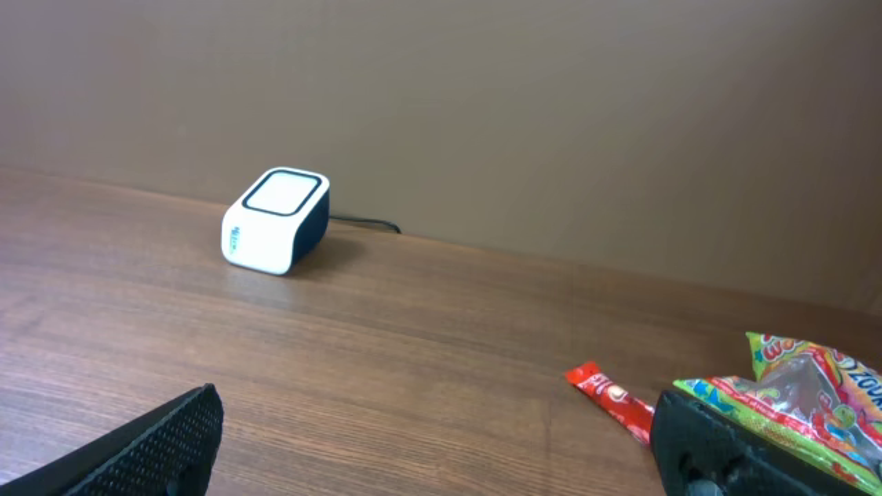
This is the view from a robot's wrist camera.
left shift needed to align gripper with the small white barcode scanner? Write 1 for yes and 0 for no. 1
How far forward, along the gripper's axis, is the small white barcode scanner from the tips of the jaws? 14.6 inches
